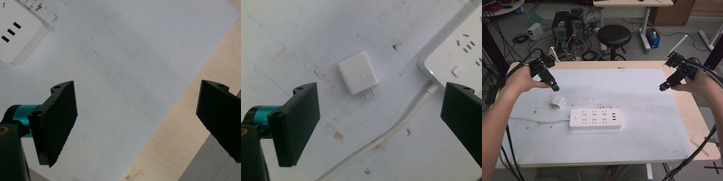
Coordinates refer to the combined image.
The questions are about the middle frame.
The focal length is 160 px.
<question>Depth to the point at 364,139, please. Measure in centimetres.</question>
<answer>It's roughly 26.4 cm from the lens.</answer>
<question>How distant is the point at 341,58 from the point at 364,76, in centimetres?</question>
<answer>Somewhere around 4.9 cm.</answer>
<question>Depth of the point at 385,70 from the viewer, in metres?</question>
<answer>Approximately 0.250 m.</answer>
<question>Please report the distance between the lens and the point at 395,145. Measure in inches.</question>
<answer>The depth is 10.4 in.</answer>
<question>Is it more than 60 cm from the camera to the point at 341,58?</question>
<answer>Nope.</answer>
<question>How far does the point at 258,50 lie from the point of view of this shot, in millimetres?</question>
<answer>251 mm, roughly.</answer>
